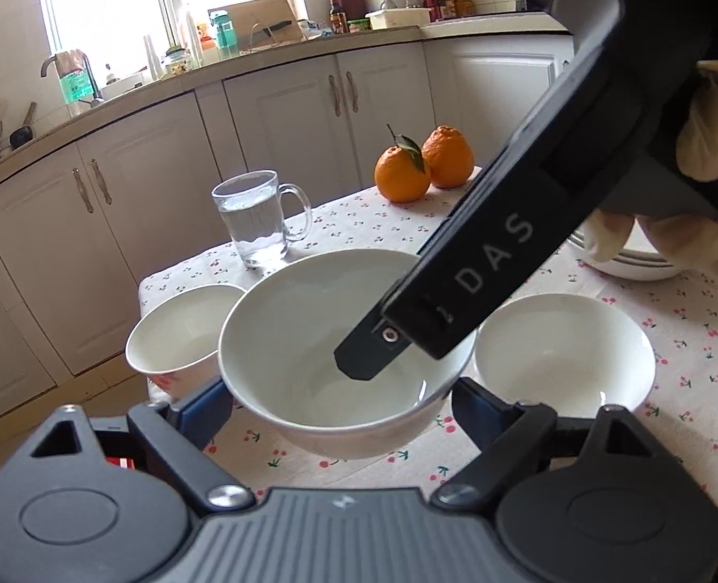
Less than 5 cm between the lens and the spot at (78, 415)?
(A) No
(B) Yes
=> (A) No
Less than 100 cm between the lens and the spot at (255, 271)?
(A) No
(B) Yes
=> (B) Yes
Less than 300 cm between the lens and the spot at (303, 170)?
(A) No
(B) Yes
=> (B) Yes
Less than 300 cm between the lens and the spot at (238, 8)?
(A) Yes
(B) No
=> (A) Yes
Less than 8.2 cm between the lens and the spot at (324, 289)?
(A) Yes
(B) No
=> (B) No
